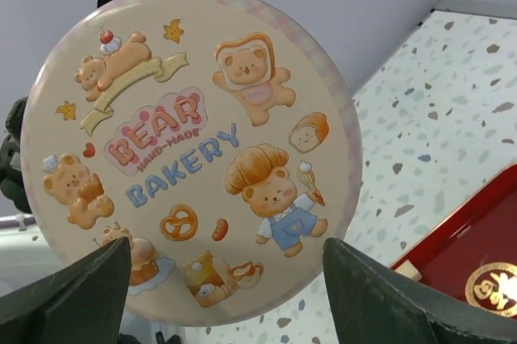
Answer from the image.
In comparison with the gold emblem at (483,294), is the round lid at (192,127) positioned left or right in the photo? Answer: Left
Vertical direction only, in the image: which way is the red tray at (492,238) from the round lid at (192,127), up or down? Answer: Down
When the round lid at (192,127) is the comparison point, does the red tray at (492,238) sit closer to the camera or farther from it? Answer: Farther
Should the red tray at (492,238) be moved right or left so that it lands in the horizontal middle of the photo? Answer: Left
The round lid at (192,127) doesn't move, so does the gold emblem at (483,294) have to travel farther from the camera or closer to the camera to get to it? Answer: Closer
